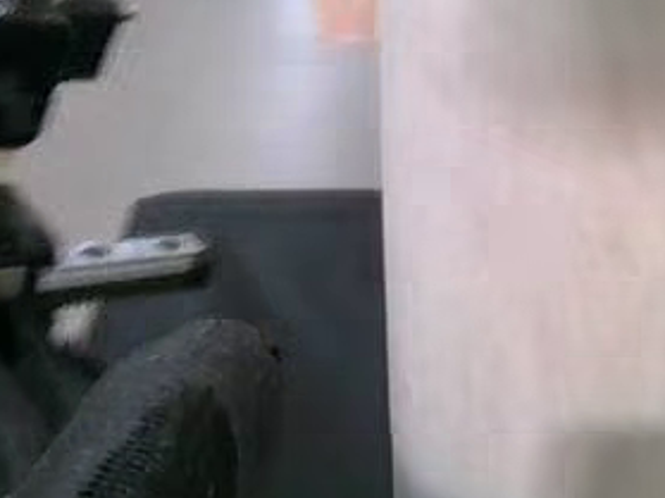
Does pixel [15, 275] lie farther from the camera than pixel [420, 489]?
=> Yes.
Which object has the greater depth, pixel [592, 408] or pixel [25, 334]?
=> pixel [25, 334]
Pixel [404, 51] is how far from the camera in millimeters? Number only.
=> 62
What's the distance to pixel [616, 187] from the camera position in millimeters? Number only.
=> 56
